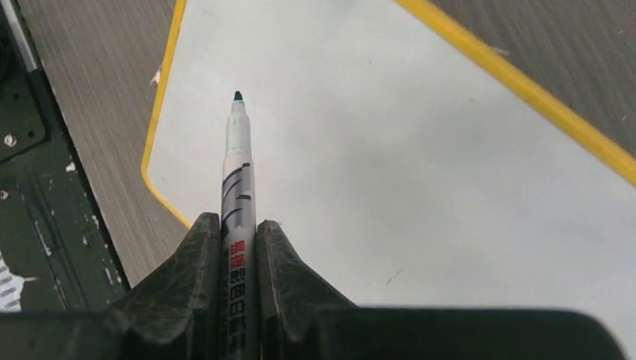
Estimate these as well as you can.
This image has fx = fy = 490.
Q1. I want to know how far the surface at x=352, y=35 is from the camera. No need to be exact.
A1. About 0.22 m from the camera.

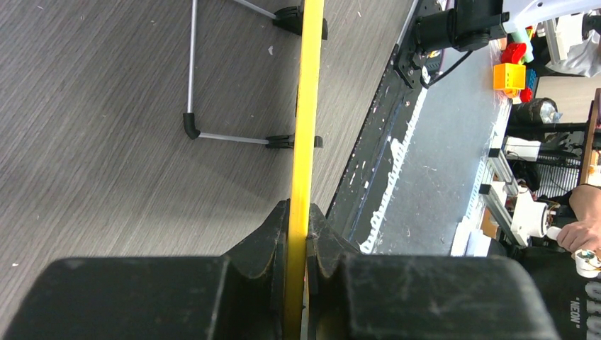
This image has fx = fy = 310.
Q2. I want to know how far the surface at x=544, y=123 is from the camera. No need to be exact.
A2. About 2.87 m from the camera.

